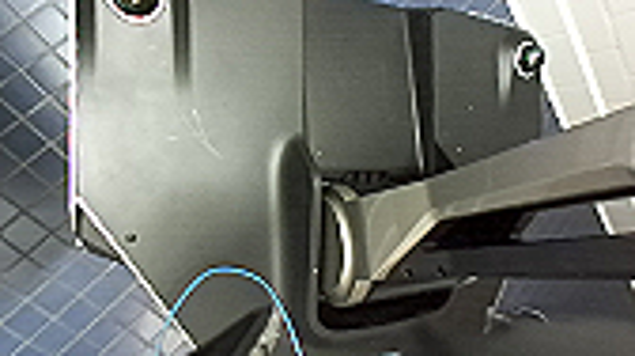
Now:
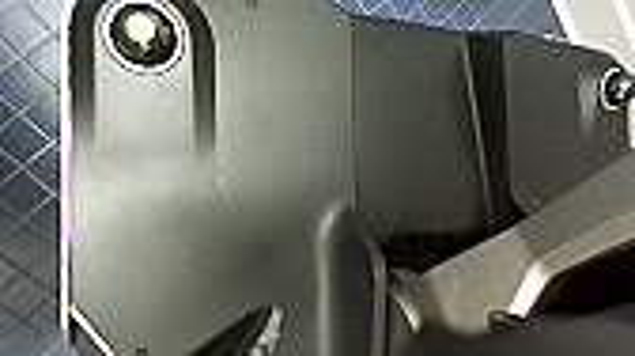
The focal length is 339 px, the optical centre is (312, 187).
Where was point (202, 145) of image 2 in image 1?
[179, 82]
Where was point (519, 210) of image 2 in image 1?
[443, 155]
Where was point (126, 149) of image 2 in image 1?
[120, 81]
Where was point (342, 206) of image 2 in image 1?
[290, 137]
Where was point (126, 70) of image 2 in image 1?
[121, 19]
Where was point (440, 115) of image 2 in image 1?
[380, 74]
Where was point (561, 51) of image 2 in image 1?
[483, 26]
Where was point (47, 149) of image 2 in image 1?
[43, 104]
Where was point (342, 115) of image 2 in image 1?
[293, 66]
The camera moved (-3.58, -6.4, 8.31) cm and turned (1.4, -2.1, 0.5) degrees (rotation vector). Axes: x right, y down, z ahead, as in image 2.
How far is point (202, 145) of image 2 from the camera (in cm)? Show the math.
In image 1: (179, 82)
Lens distortion: small
With the camera's turn undone = (179, 82) rotated by (-1.4, 2.1, -0.5) degrees = (193, 93)
Shift in y = 93 - 145 = -52 px
Pixels from centre = 93 - 187 = -94 px
Depth = (focal length * move down - pixels from centre * move ahead) / shift = (339 * (-6.4) - (-94) * 8.31) / (-52) = (-2169.6 - (-781.14)) / (-52) = -1388.46 / (-52) = 26.7 cm
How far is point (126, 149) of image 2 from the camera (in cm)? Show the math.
In image 1: (120, 81)
Lens distortion: small
With the camera's turn undone = (120, 81) rotated by (-1.4, 2.1, -0.5) degrees = (137, 94)
Shift in y = 94 - 149 = -55 px
Pixels from centre = 94 - 187 = -93 px
Depth = (focal length * move down - pixels from centre * move ahead) / shift = (339 * (-6.4) - (-93) * 8.31) / (-55) = (-2169.6 - (-772.83)) / (-55) = -1396.77 / (-55) = 25.4 cm
